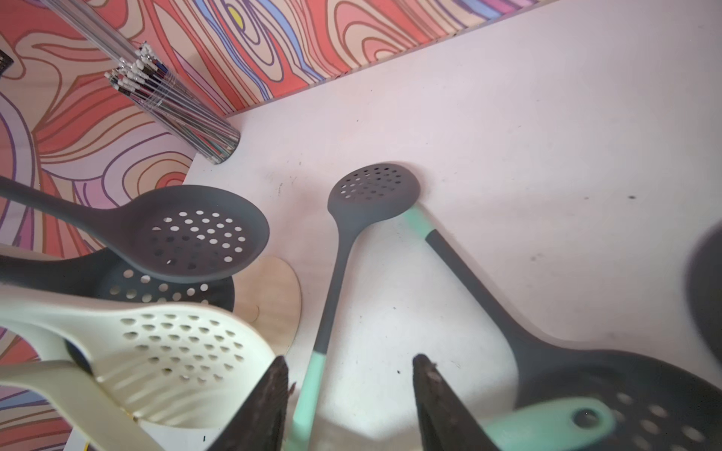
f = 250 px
I'm aiming for the teal handle @ 537,428: left or right from here? Return JSON.
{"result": "right"}
How should the TCP move vertically in its camera image, up or down, to point straight at the teal handle @ 537,428? Return JSON.
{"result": "down"}
Suppose you drive the end effector forward by 0.9 centimeters. Would you still come up short of the teal handle @ 537,428? Return JSON.
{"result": true}
